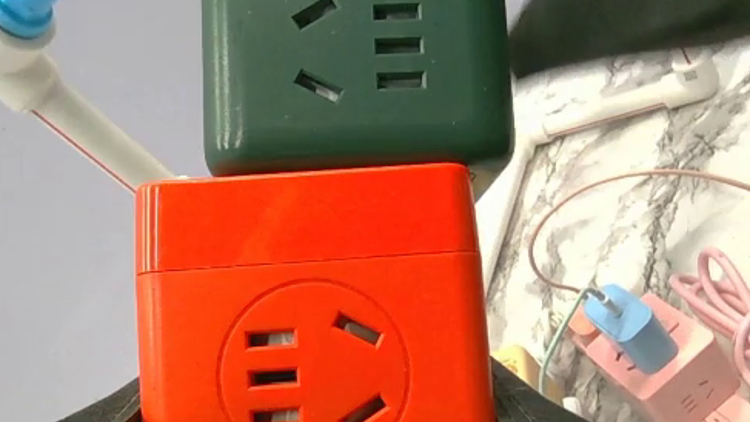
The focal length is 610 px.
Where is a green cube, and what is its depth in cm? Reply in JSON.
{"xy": [356, 42], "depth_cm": 10.4}
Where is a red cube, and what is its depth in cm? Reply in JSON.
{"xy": [316, 351], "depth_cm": 9.8}
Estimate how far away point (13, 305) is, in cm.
59.4
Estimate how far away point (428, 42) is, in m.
0.104
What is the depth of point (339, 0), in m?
0.104
